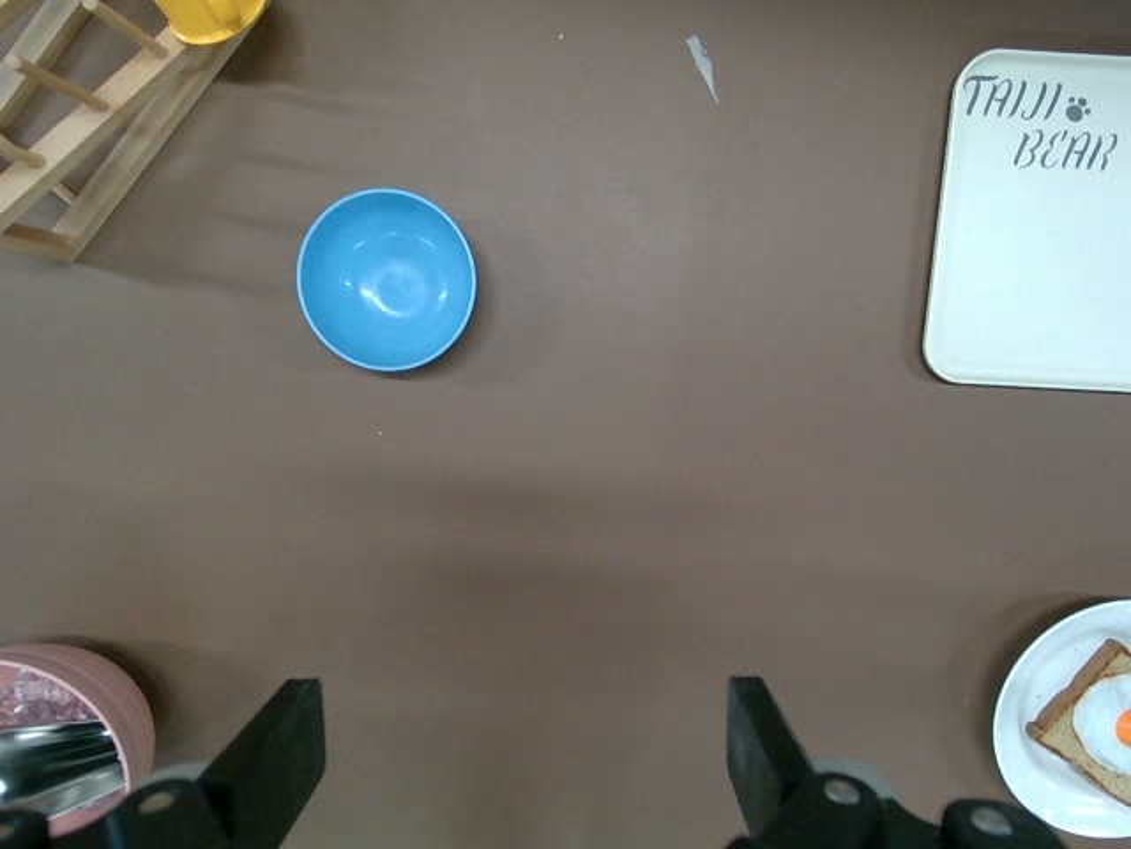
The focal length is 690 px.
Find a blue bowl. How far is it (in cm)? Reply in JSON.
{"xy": [386, 266], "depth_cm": 54.7}
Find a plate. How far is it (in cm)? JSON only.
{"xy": [1031, 269], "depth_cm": 56.2}
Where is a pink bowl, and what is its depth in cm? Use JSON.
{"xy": [112, 694], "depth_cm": 53.2}
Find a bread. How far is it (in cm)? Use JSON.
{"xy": [1050, 729], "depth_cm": 58.4}
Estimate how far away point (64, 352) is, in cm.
56.5
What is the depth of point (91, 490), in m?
0.581
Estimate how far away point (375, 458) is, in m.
0.580
